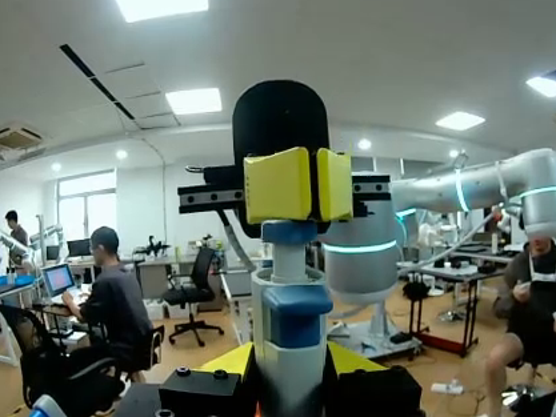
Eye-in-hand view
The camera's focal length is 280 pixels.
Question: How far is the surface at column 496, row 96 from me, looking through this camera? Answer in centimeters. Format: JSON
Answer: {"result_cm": 252.1}

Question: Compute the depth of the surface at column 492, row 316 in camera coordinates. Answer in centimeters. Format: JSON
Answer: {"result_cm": 246.9}

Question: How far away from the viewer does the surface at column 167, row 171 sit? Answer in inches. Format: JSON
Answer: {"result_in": 201.6}

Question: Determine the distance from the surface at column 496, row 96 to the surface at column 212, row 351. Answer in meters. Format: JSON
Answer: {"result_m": 4.350}

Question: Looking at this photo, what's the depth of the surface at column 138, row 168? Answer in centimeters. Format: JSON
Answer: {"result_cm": 502.8}

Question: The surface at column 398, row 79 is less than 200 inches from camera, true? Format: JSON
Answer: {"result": true}

